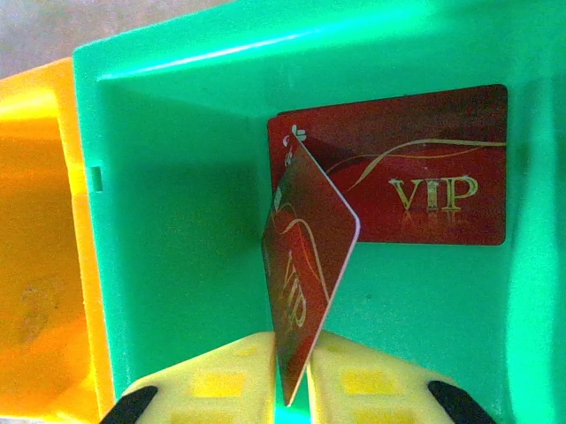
What lateral and vertical jog brings the TCP onto the line toward the green plastic bin located at (177, 265)?
Left 3.7 cm, up 0.9 cm

Looking down the gripper's axis, how far ahead of the tips is the orange plastic bin located at (35, 221)?
9.5 cm

If the hand keeps moving straight where it points, how far until the fingertips are level with the green plastic bin located at (177, 265)?
2.5 cm

Find the left/right offset of the orange plastic bin located at (35, 221) relative to the tips of the gripper.
Left 13.6 cm

